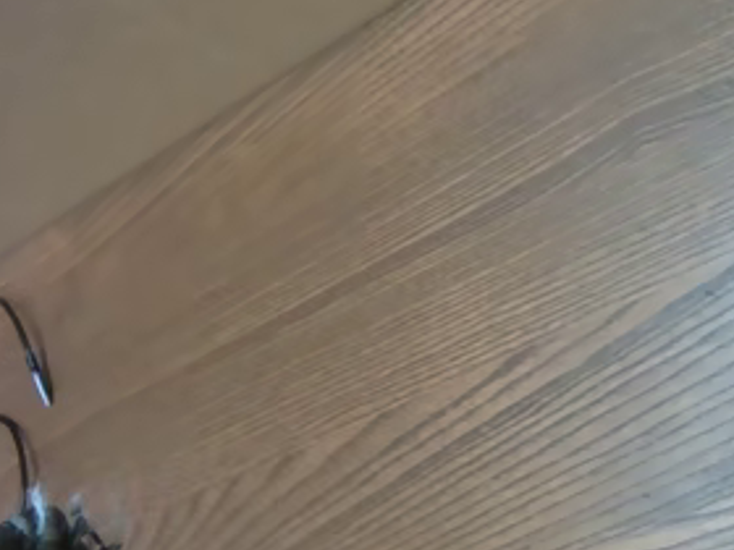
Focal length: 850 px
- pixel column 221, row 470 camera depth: 0.631 m
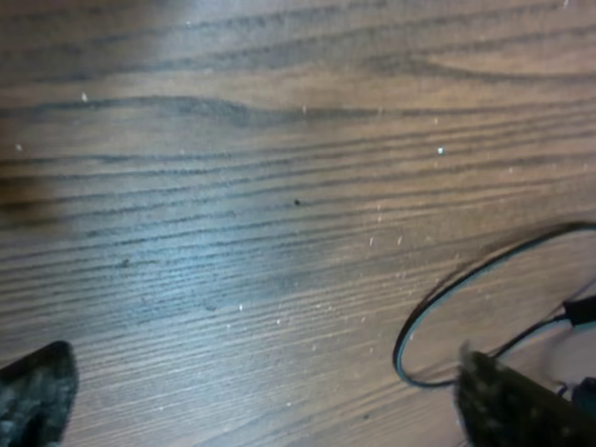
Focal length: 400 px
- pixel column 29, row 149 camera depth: 0.092 m
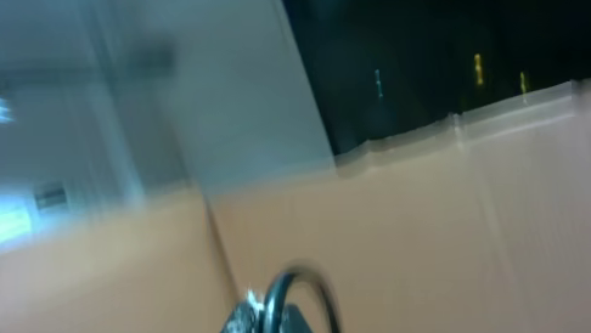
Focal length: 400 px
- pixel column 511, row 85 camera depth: 2.392 m
